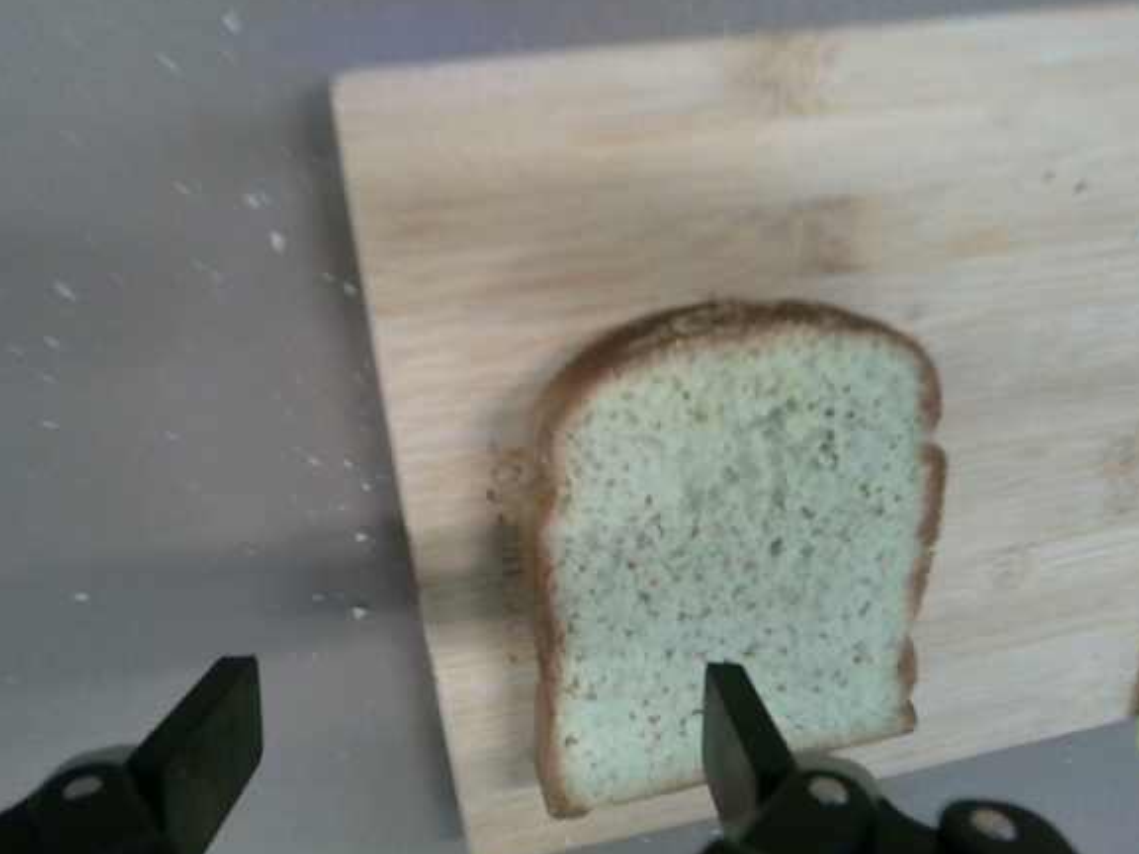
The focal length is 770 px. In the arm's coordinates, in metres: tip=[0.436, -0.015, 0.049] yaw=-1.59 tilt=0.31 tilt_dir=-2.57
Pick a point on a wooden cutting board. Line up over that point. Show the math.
Wooden cutting board: pixel (954, 180)
Where the gripper would land: (468, 573)
Gap right in the picture ≈ 0.121 m
Gap up in the picture ≈ 0.097 m
Picture right, in the arm's axes = (cos(yaw), sin(yaw)) = (cos(-1.59), sin(-1.59)) = (-0.019, -1.000)
Picture up, in the arm's axes = (-sin(yaw), cos(yaw)) = (1.000, -0.019)
Move = gap right × picture right + gap up × picture up = 0.121 × (-0.019, -1.000) + 0.097 × (1.000, -0.019) = (0.095, -0.123) m
Goal = tip + move = (0.436, -0.015) + (0.095, -0.123) = (0.531, -0.138) m
Distance to move = √(0.095² + (-0.123)²) = 0.155 m
Lined up before the move (within 0.02 m)? 0.155 ≥ 0.02, so no
